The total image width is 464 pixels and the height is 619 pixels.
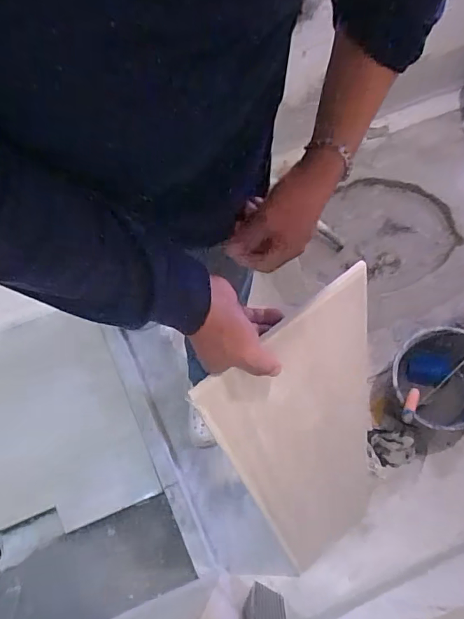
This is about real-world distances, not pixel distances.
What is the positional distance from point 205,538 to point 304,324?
80.6cm

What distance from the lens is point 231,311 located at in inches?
15.96

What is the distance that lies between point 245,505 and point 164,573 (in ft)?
0.876

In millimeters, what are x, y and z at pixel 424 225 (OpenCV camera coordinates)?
(588, -235, 1413)

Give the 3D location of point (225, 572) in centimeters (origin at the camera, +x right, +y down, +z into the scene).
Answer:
(-1.6, 65.6, 97.6)

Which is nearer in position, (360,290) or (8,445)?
(360,290)

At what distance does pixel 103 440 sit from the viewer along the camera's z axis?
1204 millimetres

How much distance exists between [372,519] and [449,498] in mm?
210

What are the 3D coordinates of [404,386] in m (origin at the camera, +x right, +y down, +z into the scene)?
(0.453, 0.207, 1.116)

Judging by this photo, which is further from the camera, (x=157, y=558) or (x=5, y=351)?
(x=5, y=351)

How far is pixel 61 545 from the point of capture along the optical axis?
1.038m

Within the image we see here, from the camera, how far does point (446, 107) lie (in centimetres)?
179.6

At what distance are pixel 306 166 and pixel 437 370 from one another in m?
0.833

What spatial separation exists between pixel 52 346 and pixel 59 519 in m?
0.494

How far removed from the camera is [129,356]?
4.100 feet

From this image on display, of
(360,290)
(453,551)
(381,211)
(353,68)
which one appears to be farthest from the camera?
(381,211)

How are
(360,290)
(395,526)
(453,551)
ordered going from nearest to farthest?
(360,290) < (453,551) < (395,526)

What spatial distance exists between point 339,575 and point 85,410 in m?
0.835

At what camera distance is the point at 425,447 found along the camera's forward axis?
3.666 ft

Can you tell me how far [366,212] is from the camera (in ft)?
4.766

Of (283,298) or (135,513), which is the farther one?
(283,298)

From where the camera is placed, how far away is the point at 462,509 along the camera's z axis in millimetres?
1037

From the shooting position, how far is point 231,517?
1.030 m
